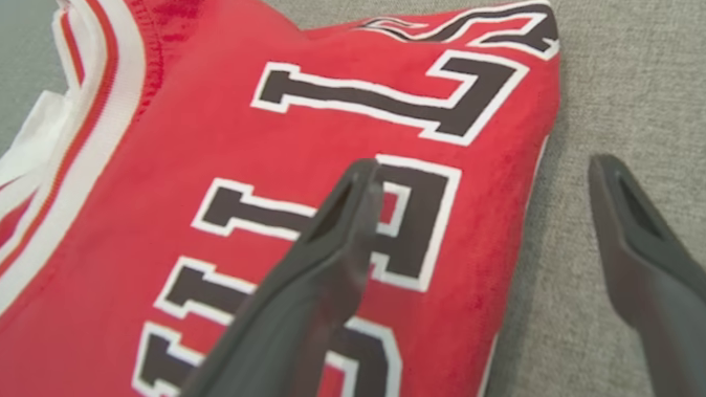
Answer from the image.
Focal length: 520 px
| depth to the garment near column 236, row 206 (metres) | 0.132 |
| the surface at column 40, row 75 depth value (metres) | 0.333 |
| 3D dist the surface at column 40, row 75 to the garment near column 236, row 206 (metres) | 0.262 |
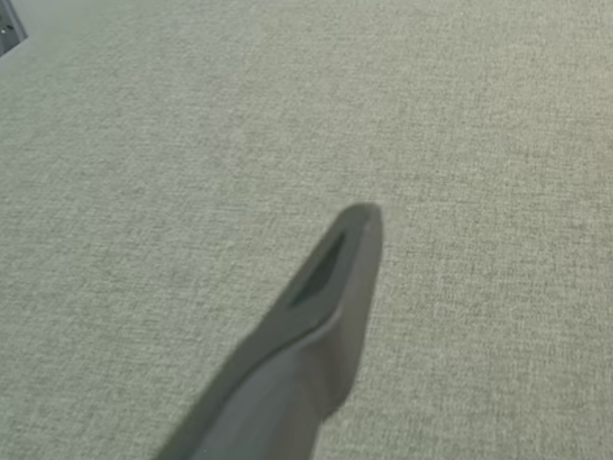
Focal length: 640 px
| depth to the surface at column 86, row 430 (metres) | 0.200 |
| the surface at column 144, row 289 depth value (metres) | 0.230 |
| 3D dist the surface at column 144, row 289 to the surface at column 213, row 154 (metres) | 0.067 |
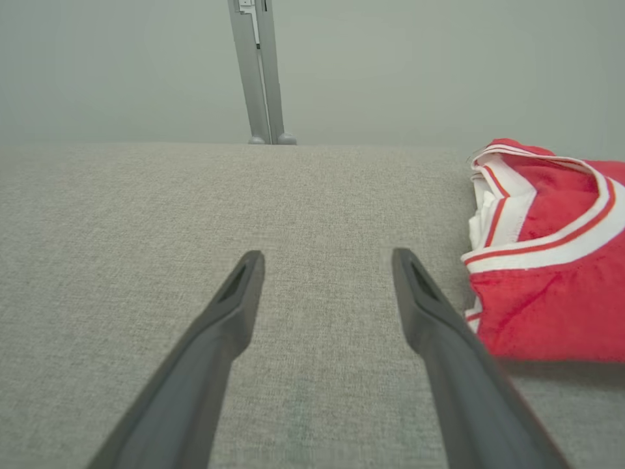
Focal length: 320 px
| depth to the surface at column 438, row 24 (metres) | 0.538 |
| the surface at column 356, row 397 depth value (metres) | 0.153 |
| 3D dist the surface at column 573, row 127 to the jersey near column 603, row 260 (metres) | 0.643 |
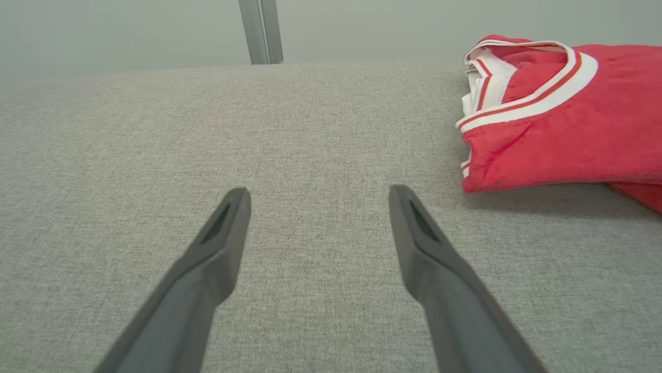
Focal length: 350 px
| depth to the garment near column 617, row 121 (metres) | 0.199 |
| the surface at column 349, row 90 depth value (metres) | 0.343 |
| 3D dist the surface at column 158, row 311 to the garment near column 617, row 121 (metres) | 0.241 |
